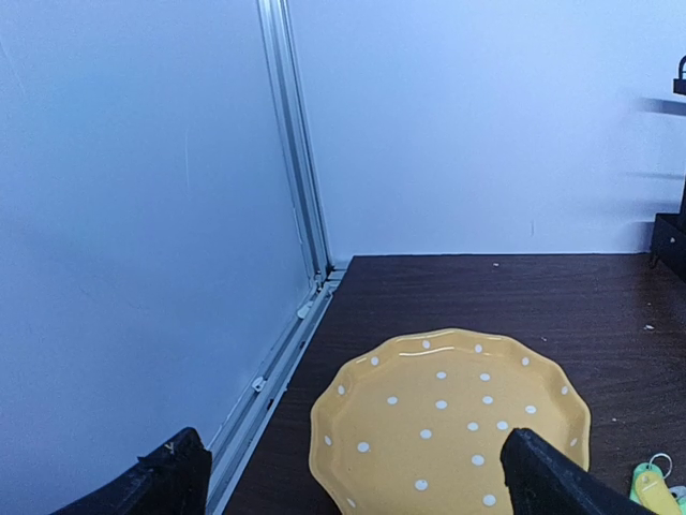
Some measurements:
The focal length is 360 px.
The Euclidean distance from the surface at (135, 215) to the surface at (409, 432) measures 0.253 m.
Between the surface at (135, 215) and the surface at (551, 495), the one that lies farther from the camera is the surface at (135, 215).
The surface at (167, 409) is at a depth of 0.254 m.
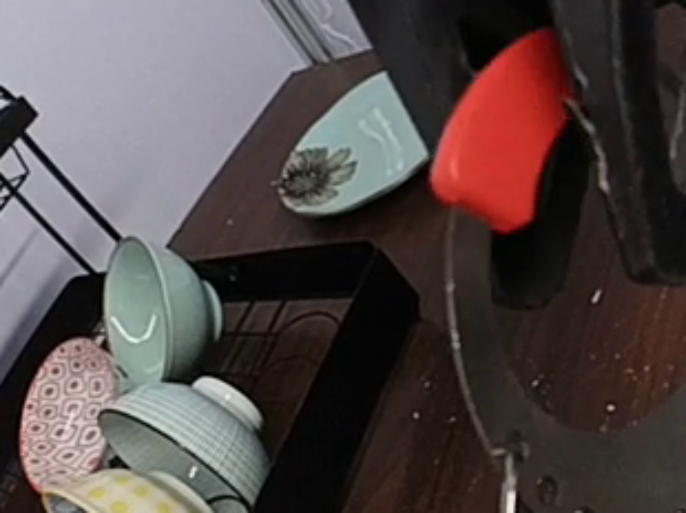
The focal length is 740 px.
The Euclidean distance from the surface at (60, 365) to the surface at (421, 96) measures 0.484 m.
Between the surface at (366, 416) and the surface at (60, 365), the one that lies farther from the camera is the surface at (60, 365).
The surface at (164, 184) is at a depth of 0.809 m.
